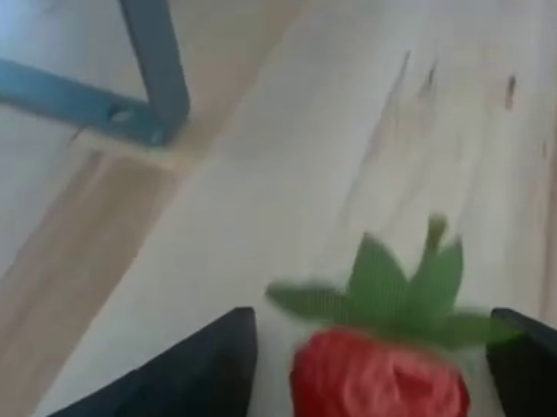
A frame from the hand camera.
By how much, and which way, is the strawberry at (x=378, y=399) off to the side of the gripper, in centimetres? The sideways correction needed to align the end effector with the strawberry at (x=378, y=399) is 0.3 centimetres left.
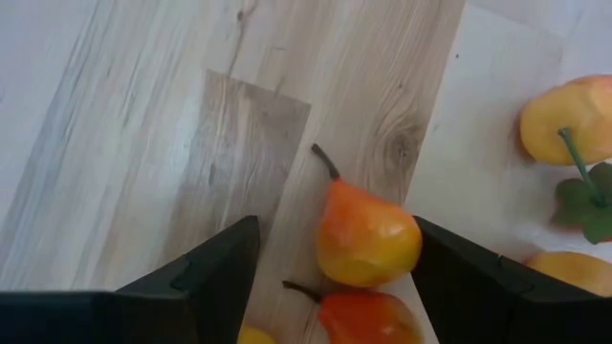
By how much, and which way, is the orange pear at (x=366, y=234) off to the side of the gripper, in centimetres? The sideways correction needed to align the end effector with the orange pear at (x=366, y=234) is 0.7 centimetres right.
